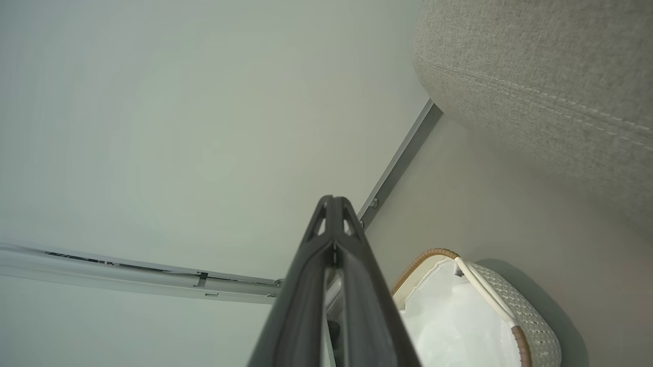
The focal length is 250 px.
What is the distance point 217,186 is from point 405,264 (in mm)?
551

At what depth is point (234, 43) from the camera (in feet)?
1.670

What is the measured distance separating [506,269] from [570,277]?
0.094m

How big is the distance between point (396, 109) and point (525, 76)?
1.619 feet

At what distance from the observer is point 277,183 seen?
70.4 centimetres

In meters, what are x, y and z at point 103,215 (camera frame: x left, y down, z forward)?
(0.592, 0.087, 0.644)

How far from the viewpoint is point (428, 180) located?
0.683 metres

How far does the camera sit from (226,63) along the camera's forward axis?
526 millimetres

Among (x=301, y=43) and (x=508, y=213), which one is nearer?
(x=508, y=213)

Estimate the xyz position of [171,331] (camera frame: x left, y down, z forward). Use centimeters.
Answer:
(39.2, 37.6, 61.4)

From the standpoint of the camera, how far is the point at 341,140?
67.0 centimetres

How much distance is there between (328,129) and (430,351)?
20.99 inches

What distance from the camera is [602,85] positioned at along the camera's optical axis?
0.421ft

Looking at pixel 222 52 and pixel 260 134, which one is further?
pixel 260 134

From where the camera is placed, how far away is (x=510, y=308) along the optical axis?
0.321 m

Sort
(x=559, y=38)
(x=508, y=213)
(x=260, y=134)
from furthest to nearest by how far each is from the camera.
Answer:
(x=260, y=134)
(x=508, y=213)
(x=559, y=38)

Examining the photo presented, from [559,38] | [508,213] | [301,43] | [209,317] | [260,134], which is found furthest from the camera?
[209,317]

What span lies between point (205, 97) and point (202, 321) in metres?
0.582

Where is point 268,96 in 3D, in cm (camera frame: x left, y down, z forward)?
(13.4, -20.1, 57.6)

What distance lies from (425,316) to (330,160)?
42.8 cm

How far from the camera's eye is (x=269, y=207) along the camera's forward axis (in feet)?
2.428

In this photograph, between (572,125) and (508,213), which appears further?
(508,213)

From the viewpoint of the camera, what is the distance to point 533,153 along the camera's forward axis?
201mm
